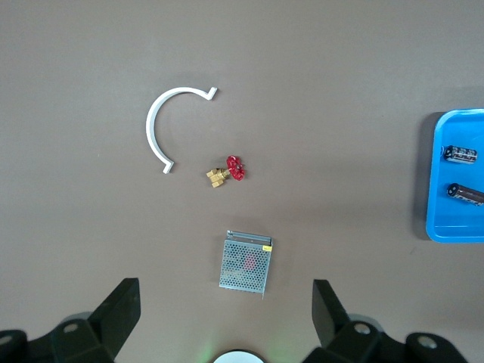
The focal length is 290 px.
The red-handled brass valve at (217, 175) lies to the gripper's left.
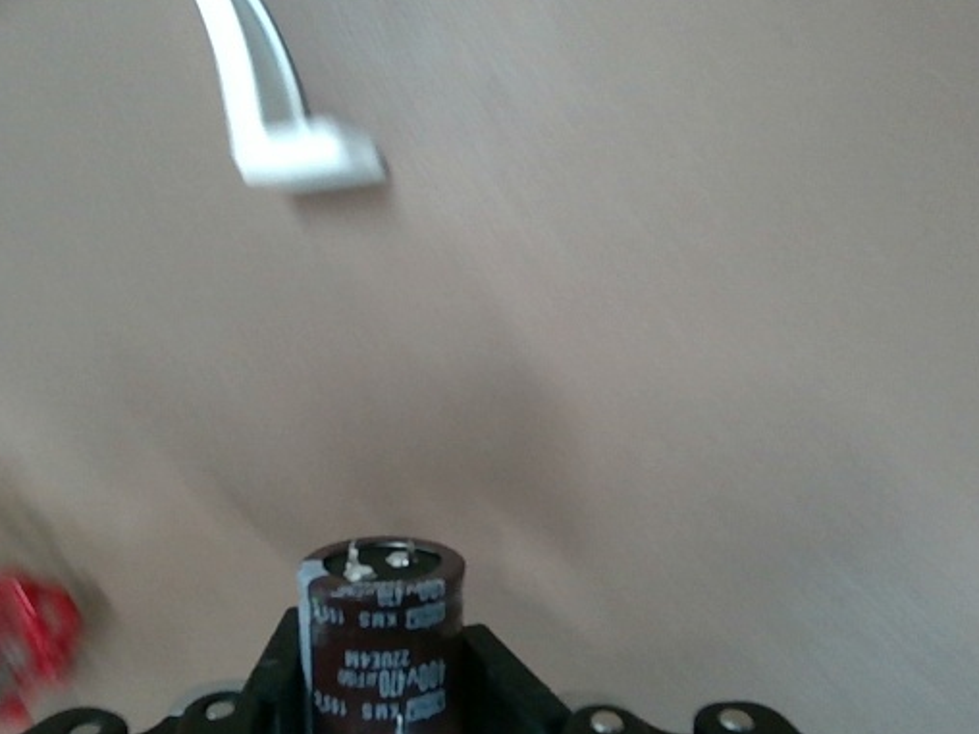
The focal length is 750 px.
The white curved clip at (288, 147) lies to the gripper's left.
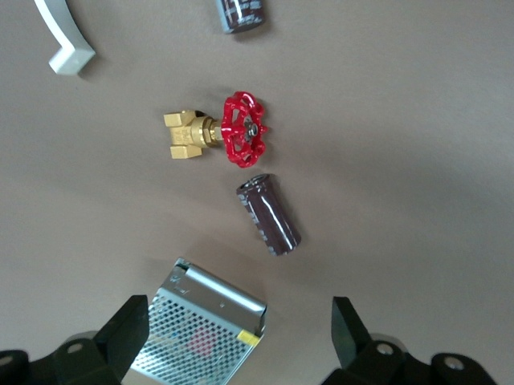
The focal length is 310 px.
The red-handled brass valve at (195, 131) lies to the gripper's left.
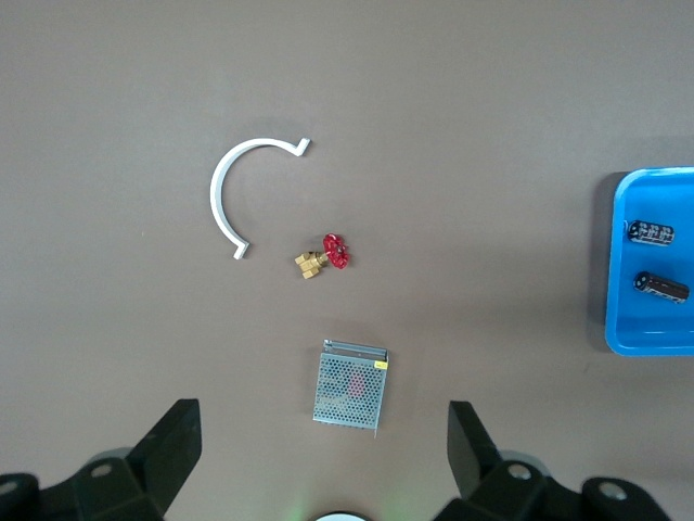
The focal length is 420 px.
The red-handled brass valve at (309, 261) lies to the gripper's left.
